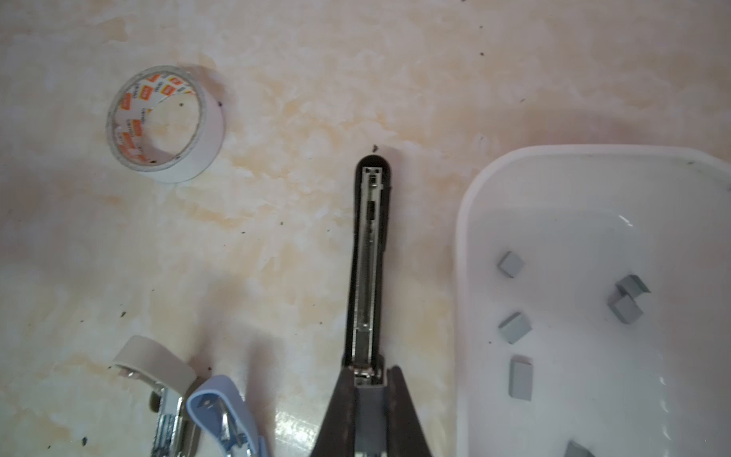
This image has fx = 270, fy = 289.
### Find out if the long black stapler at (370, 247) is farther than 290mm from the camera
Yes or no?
no

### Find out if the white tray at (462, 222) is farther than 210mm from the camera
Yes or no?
no

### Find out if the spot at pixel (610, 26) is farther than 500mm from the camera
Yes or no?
no

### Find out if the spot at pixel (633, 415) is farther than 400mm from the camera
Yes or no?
no

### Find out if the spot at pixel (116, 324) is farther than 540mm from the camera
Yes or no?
no

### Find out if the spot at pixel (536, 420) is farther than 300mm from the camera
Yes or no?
no

